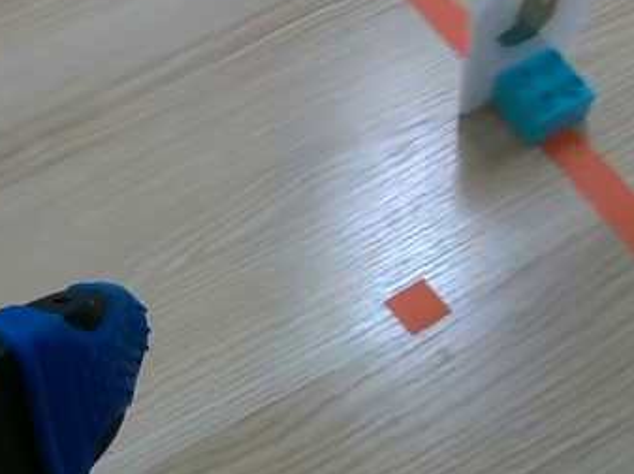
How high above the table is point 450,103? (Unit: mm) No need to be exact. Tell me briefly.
Relative to the table, the height of point 450,103 is 0 millimetres.

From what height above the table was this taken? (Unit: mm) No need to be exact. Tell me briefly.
The camera is 277 millimetres above the table.

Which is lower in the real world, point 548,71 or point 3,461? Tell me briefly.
Of point 548,71 and point 3,461, point 548,71 is lower.

